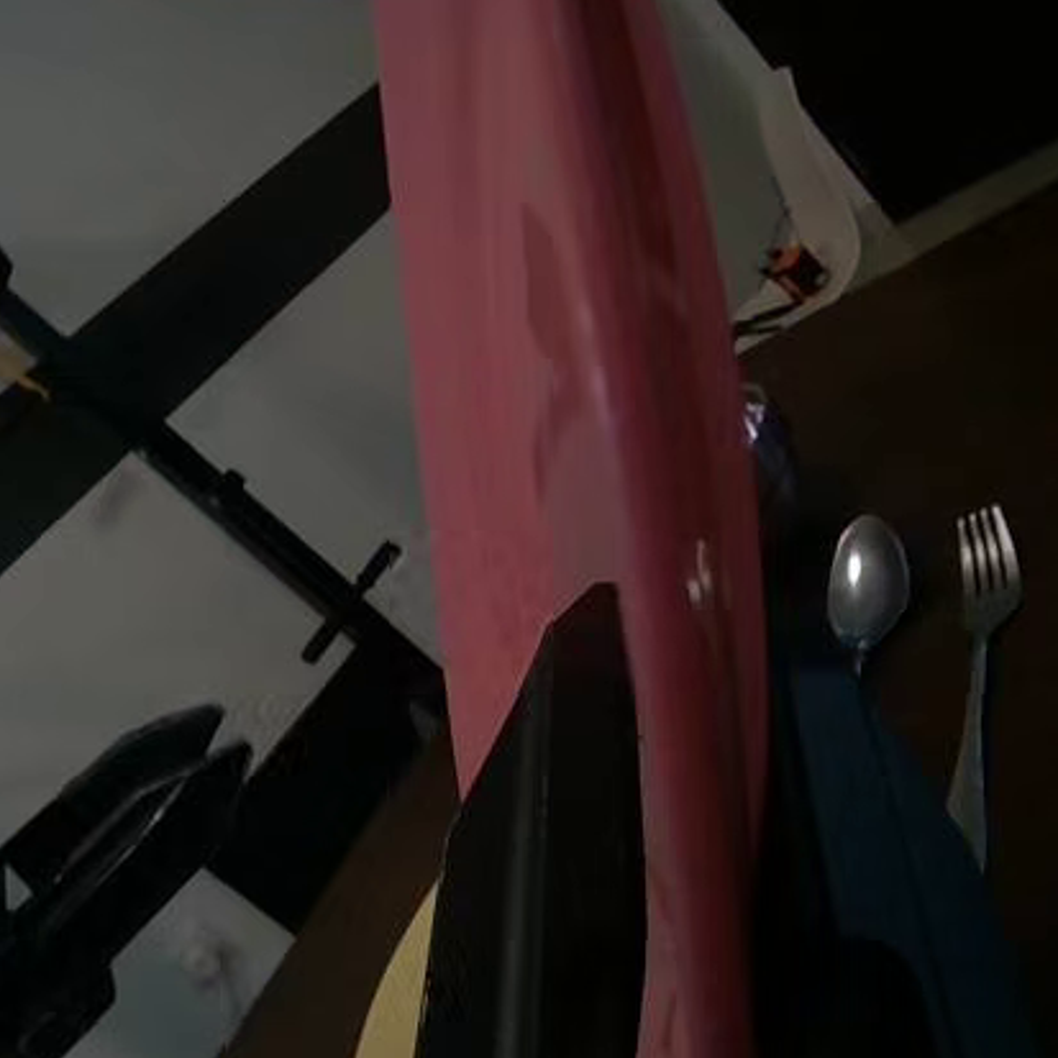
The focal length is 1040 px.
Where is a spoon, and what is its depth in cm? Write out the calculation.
Pixel: (869, 585)
Endpoints: (828, 595), (908, 595)
Span in the image = 908 - 828 = 80 px
Physical span ≈ 3.1 cm
Depth = focal length × physical span / span in the image = 1040 × 3.1 / 80 = 40.3 cm
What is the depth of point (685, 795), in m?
0.072
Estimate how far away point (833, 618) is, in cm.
42.1
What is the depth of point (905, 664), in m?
0.396
